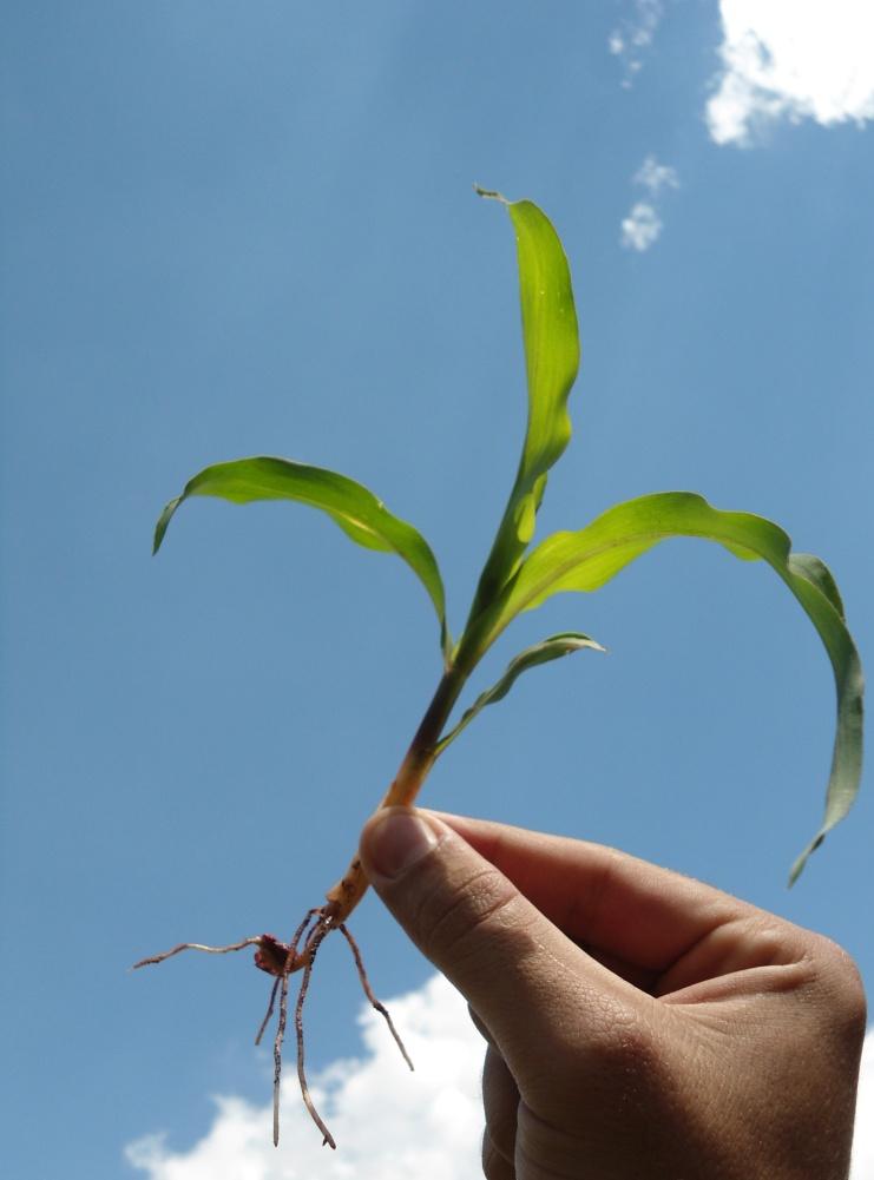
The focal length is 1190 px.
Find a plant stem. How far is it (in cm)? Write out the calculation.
Location: (400, 788)
Edge pixels: (332, 924), (465, 670)
Size in the image = √((465 − 332)² + (924 − 670)²) = 287 px
Real size ≈ 5.8 cm
Distance from the camera = focal length × real size / size in the image = 1190 × 5.8 / 287 = 24.0 cm
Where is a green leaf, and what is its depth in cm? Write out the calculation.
Location: (541, 383)
Edge pixels: (478, 614), (549, 221)
Size in the image = √((549 − 478)² + (614 − 221)²) = 399 px
Real size ≈ 7.9 cm
Distance from the camera = focal length × real size / size in the image = 1190 × 7.9 / 399 = 23.6 cm
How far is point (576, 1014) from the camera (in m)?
0.201
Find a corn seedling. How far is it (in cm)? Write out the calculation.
Location: (519, 594)
Edge pixels: (256, 1040), (569, 275)
Size in the image = √((569 − 256)² + (1040 − 275)²) = 827 px
Real size ≈ 16.7 cm
Distance from the camera = focal length × real size / size in the image = 1190 × 16.7 / 827 = 24.0 cm
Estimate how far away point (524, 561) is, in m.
0.250
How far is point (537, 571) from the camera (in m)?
0.250
